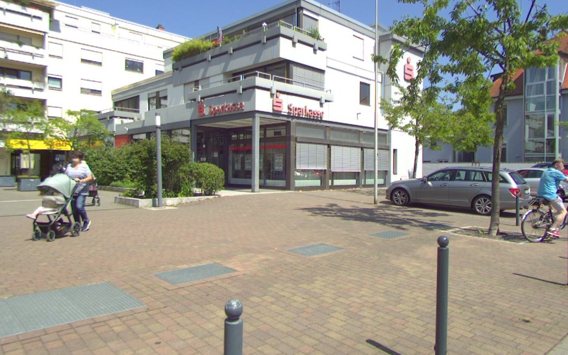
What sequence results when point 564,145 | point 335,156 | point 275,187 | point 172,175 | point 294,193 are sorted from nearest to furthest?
point 172,175
point 294,193
point 275,187
point 335,156
point 564,145

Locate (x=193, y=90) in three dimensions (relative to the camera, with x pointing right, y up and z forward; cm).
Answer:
(-552, 514, 2441)

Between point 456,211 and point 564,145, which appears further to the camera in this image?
point 564,145

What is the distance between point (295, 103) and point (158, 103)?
12.5m

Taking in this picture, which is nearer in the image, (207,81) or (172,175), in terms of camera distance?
(172,175)

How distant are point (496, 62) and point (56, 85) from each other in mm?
35947

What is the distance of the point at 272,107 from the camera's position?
18.1 meters

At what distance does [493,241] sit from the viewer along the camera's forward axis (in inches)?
319

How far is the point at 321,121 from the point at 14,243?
16.0 m

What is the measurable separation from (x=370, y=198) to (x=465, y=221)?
5758 mm

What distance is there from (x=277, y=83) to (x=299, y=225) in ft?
33.4

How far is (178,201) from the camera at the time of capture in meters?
14.2

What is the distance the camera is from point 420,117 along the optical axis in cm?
1728

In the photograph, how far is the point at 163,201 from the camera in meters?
13.8

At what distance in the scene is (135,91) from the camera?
29.7m

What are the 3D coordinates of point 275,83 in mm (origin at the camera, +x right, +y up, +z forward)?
(-393, 4095, 18099)

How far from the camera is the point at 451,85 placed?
11.8m

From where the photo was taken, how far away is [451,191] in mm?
13251

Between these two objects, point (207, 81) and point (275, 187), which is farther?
point (207, 81)

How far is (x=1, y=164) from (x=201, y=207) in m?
27.6

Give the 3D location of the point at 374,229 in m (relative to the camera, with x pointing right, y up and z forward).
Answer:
(2.05, -1.14, 9.22)

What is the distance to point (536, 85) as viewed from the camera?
33.2m

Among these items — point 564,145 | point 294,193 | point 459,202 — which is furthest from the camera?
point 564,145
